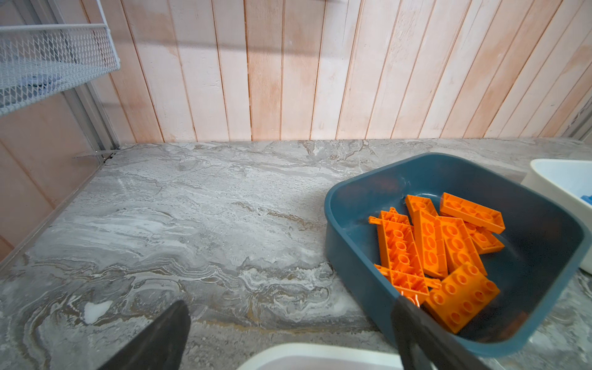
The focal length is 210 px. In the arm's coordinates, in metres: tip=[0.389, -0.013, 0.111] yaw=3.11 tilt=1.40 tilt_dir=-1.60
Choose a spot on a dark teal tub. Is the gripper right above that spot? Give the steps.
Dark teal tub: pixel (346, 256)
Going straight down, the gripper lands at: (285, 344)
Error right in the picture ≈ 0.052 m
Error up in the picture ≈ 0.067 m
Picture right, in the arm's axes = (cos(yaw), sin(yaw)) = (cos(3.11), sin(3.11)) = (-1.000, 0.032)
Picture up, in the arm's axes = (-sin(yaw), cos(yaw)) = (-0.032, -1.000)
Move = error right * picture right + error up * picture up = 0.052 * (-1.000, 0.032) + 0.067 * (-0.032, -1.000) = (-0.054, -0.065) m
New position = tip + move = (0.389, -0.013) + (-0.054, -0.065) = (0.335, -0.078) m
Length of the move = sqrt((-0.054)^2 + (-0.065)^2) = 0.085 m
Lined up (within 0.02 m)? 0.085 >= 0.02, so no
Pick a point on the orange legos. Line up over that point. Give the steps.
Orange legos: pixel (432, 244)
Going straight down, the gripper lands at: (285, 344)
Error right in the picture ≈ 0.164 m
Error up in the picture ≈ 0.105 m
Picture right, in the arm's axes = (cos(yaw), sin(yaw)) = (cos(3.11), sin(3.11)) = (-1.000, 0.032)
Picture up, in the arm's axes = (-sin(yaw), cos(yaw)) = (-0.032, -1.000)
Move = error right * picture right + error up * picture up = 0.164 * (-1.000, 0.032) + 0.105 * (-0.032, -1.000) = (-0.167, -0.100) m
New position = tip + move = (0.389, -0.013) + (-0.167, -0.100) = (0.222, -0.113) m
Length of the move = sqrt((-0.167)^2 + (-0.100)^2) = 0.195 m
Lined up before moving (within 0.02 m)? 0.195 >= 0.02, so no
